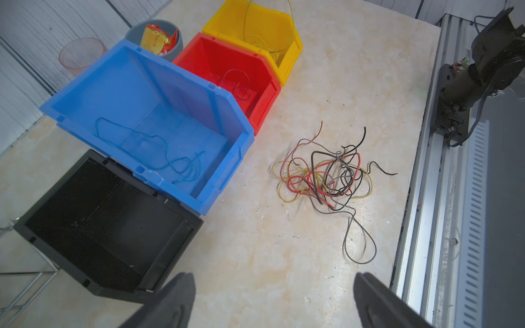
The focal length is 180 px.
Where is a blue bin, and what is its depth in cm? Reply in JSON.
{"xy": [150, 114], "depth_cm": 36.6}
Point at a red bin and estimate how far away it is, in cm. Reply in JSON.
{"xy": [232, 67], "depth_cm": 36.7}
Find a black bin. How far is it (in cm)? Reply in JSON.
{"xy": [115, 231], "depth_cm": 29.0}
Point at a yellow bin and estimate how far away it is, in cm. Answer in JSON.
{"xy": [265, 37], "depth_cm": 42.2}
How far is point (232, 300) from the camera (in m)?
0.269
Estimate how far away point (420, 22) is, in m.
0.511
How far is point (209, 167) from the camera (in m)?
0.335
